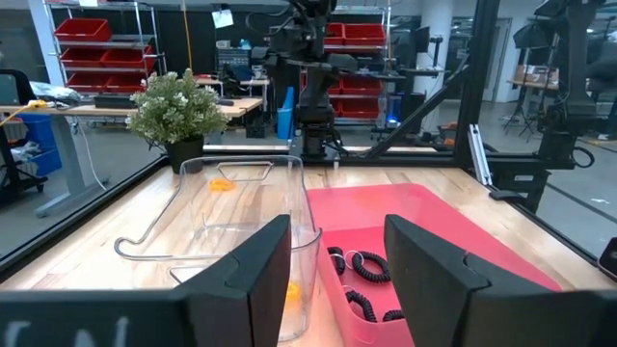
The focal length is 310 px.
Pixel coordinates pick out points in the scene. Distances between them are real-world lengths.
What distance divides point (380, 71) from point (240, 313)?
12.807 ft

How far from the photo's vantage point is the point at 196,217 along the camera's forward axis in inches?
20.22

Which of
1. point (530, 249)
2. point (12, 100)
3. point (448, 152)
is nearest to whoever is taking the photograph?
point (530, 249)

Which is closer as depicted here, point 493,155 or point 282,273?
point 282,273

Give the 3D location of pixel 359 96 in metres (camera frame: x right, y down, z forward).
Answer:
(0.549, -0.913, 3.578)

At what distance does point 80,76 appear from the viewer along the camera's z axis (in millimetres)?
3651

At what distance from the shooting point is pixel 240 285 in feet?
0.197

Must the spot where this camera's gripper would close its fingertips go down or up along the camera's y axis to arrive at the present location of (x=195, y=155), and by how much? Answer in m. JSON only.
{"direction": "up", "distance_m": 0.065}

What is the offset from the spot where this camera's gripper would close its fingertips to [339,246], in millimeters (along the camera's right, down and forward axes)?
(30, 80, 332)

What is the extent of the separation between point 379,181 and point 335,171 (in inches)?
4.27

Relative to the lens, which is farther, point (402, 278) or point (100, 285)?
point (100, 285)

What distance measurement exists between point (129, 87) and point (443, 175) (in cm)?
404.2

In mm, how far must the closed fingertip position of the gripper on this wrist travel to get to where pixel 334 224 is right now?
371

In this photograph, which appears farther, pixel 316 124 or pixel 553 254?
pixel 316 124

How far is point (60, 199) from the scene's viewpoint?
221.0cm

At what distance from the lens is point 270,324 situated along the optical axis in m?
0.076

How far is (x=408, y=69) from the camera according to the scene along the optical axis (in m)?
3.565

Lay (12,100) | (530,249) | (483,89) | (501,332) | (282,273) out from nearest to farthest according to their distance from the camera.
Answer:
1. (501,332)
2. (282,273)
3. (530,249)
4. (483,89)
5. (12,100)

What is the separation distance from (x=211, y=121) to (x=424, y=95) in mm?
3479

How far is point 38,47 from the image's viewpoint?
375.1 cm

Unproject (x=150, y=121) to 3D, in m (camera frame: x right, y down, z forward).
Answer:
(-0.327, -0.111, 0.633)

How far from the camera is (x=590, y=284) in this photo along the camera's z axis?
1.227ft

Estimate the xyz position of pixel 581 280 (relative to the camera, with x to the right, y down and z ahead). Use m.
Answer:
(0.333, 0.129, 0.380)

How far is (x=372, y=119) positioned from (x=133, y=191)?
331.7cm

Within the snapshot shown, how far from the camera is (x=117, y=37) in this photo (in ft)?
11.731

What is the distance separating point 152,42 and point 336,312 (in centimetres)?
424.2

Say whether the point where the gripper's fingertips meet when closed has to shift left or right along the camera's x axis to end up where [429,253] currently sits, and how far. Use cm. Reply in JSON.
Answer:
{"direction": "right", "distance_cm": 1.9}
